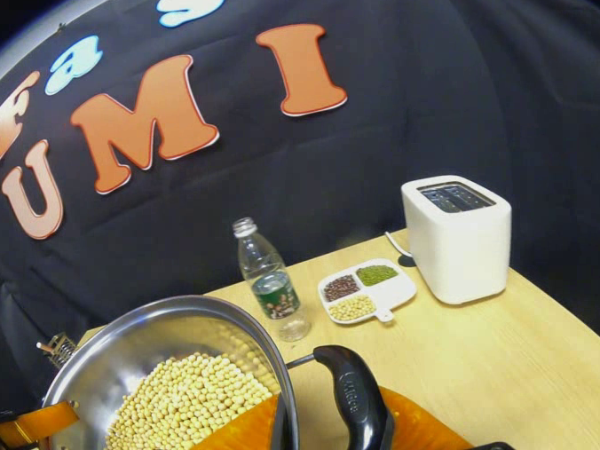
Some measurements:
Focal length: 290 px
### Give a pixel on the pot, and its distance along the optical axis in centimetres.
column 144, row 338, 23cm

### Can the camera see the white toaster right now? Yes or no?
yes

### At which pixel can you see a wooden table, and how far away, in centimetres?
column 525, row 374, 21cm

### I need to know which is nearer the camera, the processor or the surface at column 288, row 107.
not in view

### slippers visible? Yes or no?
no

